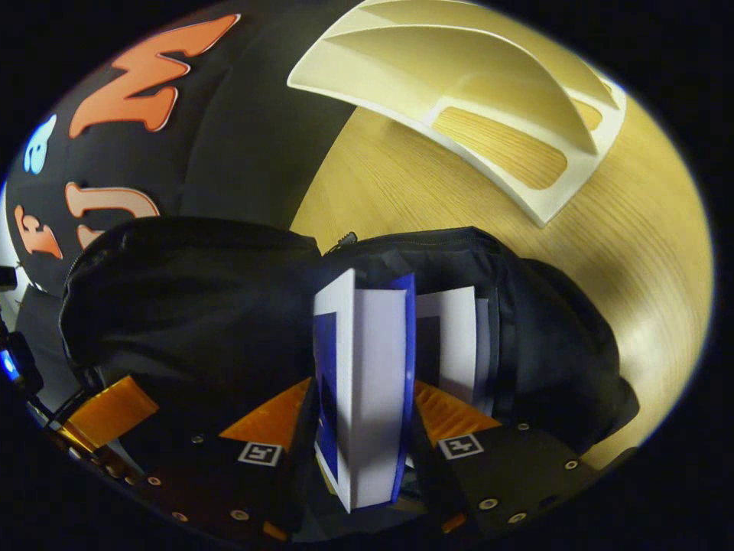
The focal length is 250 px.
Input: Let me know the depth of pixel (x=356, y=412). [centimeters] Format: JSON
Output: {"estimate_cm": 8.3}
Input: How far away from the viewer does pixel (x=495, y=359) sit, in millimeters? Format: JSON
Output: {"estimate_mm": 138}
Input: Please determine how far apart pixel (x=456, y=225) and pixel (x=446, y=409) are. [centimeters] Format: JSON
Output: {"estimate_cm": 17.4}
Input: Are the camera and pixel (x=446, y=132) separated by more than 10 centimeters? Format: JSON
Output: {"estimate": true}
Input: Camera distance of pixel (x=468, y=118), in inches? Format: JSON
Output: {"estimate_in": 7.5}
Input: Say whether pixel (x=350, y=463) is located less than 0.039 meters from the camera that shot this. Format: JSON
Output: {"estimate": false}
